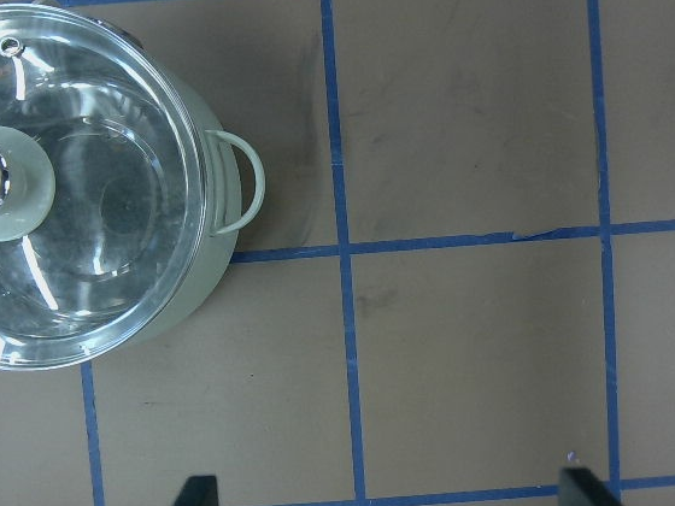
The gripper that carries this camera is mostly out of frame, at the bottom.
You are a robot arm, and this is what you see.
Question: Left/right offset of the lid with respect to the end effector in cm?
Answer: left 21.7 cm

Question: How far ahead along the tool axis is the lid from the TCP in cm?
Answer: 28.5 cm

